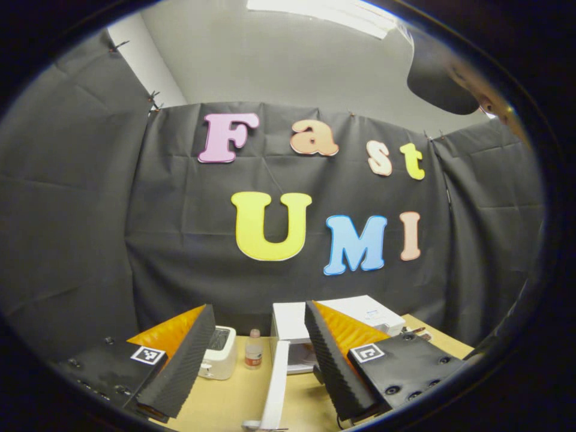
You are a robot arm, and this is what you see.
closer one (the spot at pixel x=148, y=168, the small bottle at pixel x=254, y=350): small bottle at pixel x=254, y=350
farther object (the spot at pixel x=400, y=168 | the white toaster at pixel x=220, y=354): spot at pixel x=400, y=168
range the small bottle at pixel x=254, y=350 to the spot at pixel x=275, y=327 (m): 0.12
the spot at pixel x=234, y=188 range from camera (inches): 32
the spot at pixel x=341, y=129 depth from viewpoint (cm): 99
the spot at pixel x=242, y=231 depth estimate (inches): 30
